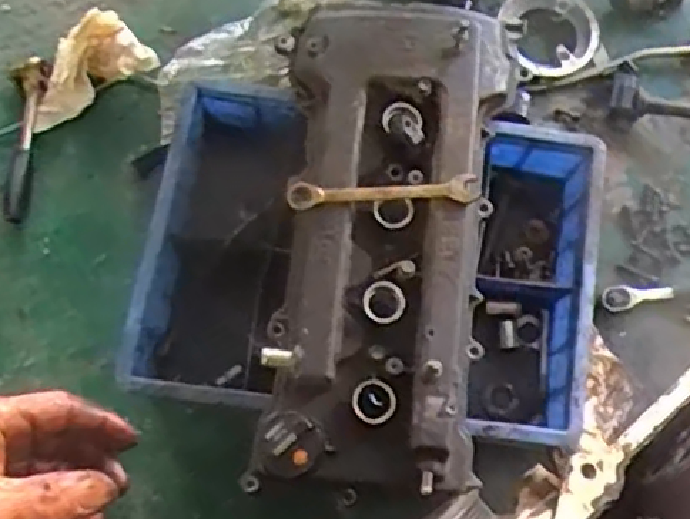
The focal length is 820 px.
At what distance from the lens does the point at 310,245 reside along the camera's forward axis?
74.4 cm

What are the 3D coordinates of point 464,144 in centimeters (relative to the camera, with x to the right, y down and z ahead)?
(10.7, -10.3, 72.9)

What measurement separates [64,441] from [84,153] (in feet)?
1.974

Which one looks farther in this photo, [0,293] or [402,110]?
[0,293]

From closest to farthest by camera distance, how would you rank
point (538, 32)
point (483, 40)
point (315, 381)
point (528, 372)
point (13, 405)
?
point (13, 405)
point (315, 381)
point (483, 40)
point (528, 372)
point (538, 32)

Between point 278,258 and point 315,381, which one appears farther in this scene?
point 278,258

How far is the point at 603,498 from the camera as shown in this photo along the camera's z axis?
0.317 m

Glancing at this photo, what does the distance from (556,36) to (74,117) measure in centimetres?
56.0

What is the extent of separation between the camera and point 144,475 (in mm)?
836

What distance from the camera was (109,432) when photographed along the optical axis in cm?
40.6

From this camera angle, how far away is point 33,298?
87.2cm

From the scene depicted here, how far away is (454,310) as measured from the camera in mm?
699

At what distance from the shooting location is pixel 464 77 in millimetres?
736

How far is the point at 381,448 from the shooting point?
0.708 meters

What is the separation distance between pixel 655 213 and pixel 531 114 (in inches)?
7.06

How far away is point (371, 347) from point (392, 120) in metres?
0.211

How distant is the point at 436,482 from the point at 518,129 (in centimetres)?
36.6

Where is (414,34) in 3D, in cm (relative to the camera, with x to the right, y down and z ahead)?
(6.2, -20.0, 72.5)

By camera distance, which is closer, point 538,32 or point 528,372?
point 528,372

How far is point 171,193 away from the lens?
85.9cm

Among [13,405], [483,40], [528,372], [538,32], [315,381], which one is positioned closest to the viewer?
[13,405]

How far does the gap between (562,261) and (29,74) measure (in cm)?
61.9

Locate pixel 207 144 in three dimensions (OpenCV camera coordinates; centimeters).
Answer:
(-14.3, -12.0, 86.2)
